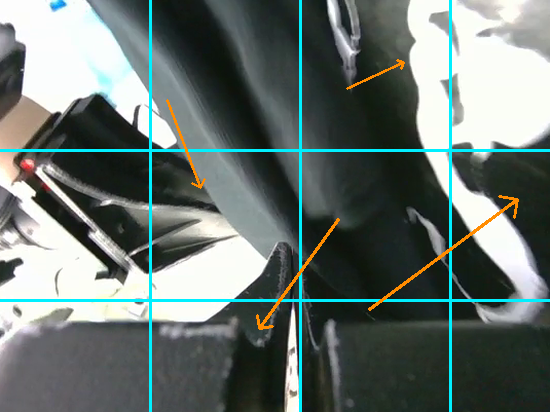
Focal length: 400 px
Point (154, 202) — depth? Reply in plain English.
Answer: Approximately 23.3 centimetres.
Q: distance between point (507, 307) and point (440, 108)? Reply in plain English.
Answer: I get 4.2 centimetres.
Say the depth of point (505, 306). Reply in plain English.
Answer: That's 7.5 centimetres.
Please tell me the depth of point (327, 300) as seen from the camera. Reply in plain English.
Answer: 9.0 centimetres or so.
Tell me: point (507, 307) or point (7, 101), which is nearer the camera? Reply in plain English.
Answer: Pretty sure it's point (507, 307).
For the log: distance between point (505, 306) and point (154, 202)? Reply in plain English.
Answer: I'd say 19.6 centimetres.
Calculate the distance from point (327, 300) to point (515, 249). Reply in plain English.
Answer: Best guess: 4.2 centimetres.
